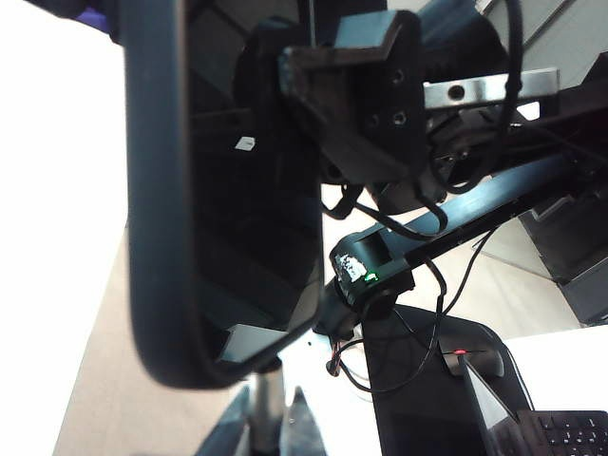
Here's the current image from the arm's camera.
Q1. How much larger is the depth of point (522,355) than that of point (67,62) (cm)? Leave out the unit.
A1. 11.7

Q2. Which of point (23,154) or point (545,32) is the shorter distance from the camera?
A2. point (23,154)

Q3. Which is more close to camera, point (472,390) or point (54,390)?
A3. point (54,390)

